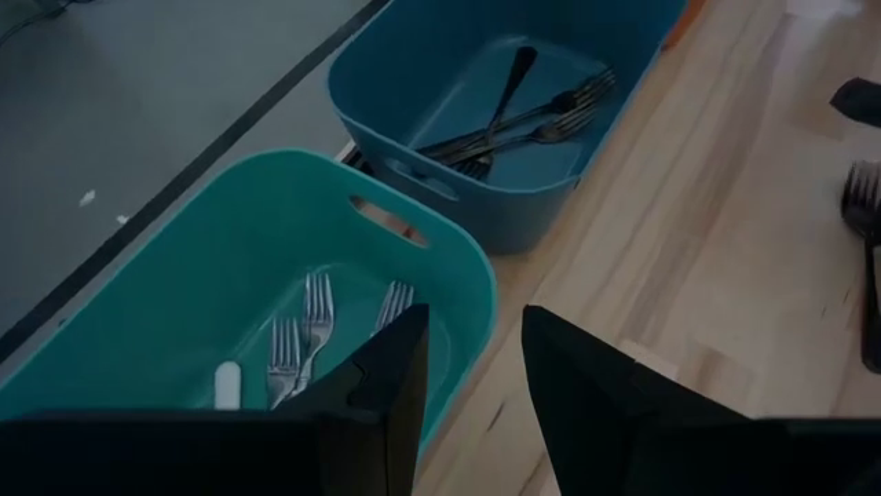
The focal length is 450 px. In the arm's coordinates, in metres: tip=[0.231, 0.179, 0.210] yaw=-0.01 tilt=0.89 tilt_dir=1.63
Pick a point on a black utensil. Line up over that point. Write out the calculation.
Black utensil: at (861, 215)
Spot straight below the gripper: (487, 449)
Offset right in the picture ≈ 0.307 m
Offset up in the picture ≈ 0.167 m
Picture right, in the arm's axes = (cos(yaw), sin(yaw)) = (cos(-0.01), sin(-0.01)) = (1.000, -0.010)
Picture up, in the arm's axes = (-sin(yaw), cos(yaw)) = (0.010, 1.000)
Move = offset right × picture right + offset up × picture up = 0.307 × (1.000, -0.010) + 0.167 × (0.010, 1.000) = (0.309, 0.164) m
Target = tip + move = (0.231, 0.179) + (0.309, 0.164) = (0.540, 0.343) m
Length of the move = √(0.309² + 0.164²) = 0.350 m
Lined up before moving (within 0.02 m)? 0.350 ≥ 0.02, so no
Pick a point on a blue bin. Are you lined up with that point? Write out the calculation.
Blue bin: at (417, 76)
Spot straight below the gripper: (487, 449)
Offset right in the picture ≈ -0.045 m
Offset up in the picture ≈ 0.294 m
Picture right, in the arm's axes = (cos(yaw), sin(yaw)) = (cos(-0.01), sin(-0.01)) = (1.000, -0.010)
Picture up, in the arm's axes = (-sin(yaw), cos(yaw)) = (0.010, 1.000)
Move = offset right × picture right + offset up × picture up = -0.045 × (1.000, -0.010) + 0.294 × (0.010, 1.000) = (-0.042, 0.294) m
Target = tip + move = (0.231, 0.179) + (-0.042, 0.294) = (0.189, 0.473) m
Length of the move = √((-0.042)² + 0.294²) = 0.297 m
Lined up (within 0.02 m)? 0.297 ≥ 0.02, so no
